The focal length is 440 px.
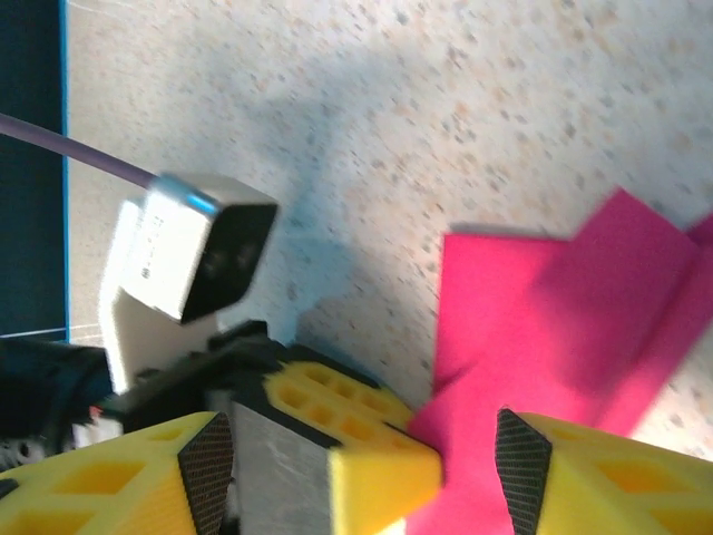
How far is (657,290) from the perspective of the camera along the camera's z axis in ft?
0.332

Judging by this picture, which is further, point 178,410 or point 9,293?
point 9,293

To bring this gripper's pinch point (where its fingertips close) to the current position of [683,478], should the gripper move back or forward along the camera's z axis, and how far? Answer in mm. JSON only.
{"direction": "back", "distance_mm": 30}

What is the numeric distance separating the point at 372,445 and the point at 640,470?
0.077 metres

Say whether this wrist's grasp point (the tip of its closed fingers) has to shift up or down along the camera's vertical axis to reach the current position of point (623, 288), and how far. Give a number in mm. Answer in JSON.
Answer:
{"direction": "up", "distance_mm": 31}

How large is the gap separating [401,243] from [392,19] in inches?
3.25

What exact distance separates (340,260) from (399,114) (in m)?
0.063

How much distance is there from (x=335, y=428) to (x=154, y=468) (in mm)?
73

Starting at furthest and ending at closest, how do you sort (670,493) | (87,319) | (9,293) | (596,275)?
(9,293) → (87,319) → (596,275) → (670,493)

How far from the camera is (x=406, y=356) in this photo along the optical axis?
164mm

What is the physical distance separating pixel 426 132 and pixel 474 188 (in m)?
0.028

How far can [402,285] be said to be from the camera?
16.3 centimetres

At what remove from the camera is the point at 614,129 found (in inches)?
4.36

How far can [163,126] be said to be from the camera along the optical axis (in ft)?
1.020

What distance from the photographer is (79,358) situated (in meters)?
0.176

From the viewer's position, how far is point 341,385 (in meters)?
0.160

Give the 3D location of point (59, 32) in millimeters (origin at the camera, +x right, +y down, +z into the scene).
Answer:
(-377, -302, 545)

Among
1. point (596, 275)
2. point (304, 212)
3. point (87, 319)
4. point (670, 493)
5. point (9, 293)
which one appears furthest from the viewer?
point (9, 293)

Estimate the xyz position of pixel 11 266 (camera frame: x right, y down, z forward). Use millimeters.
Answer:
(-455, -7, 567)

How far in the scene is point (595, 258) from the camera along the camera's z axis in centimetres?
11.0

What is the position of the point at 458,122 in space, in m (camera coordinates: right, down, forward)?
(0.033, -0.049, 0.143)

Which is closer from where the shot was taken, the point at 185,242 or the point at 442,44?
the point at 185,242

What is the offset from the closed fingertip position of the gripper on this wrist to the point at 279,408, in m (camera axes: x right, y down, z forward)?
(-0.026, 0.007, 0.041)

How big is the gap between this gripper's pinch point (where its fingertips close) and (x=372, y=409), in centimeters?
5.9

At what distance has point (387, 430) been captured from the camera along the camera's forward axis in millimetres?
141

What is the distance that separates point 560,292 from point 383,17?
0.119 meters

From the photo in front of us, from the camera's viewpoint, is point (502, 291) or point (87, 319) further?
point (87, 319)
